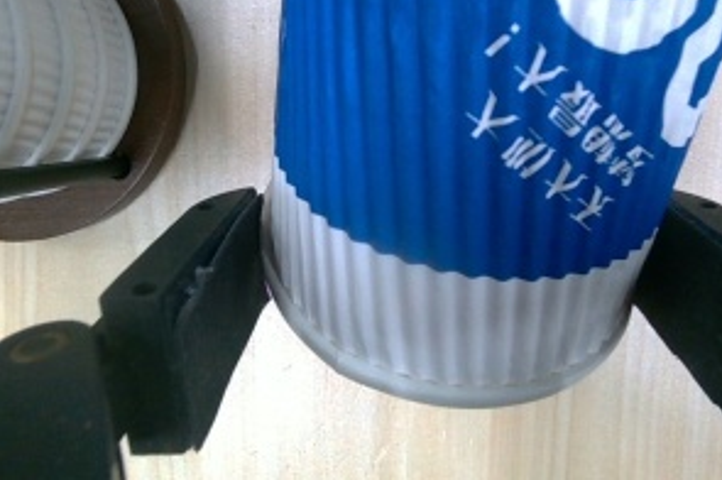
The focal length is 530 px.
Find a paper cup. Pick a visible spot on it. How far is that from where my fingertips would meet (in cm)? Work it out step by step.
Where the fingertips would meet: at (445, 221), depth ≈ 11.4 cm
Paper cup: at (507, 20), depth ≈ 4.8 cm
Forward = object depth - fingertip depth = 4.8 - 11.4 = -6.6 cm
Right of the fingertips ≈ 0.0 cm
Down from the fingertips ≈ -2.2 cm
Distance = √(forward² + right² + down²) = √((-6.6)² + 0.0² + (-2.2)²) = 7.0 cm
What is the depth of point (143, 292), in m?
0.063
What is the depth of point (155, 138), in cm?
16.5
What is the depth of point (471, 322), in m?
0.063
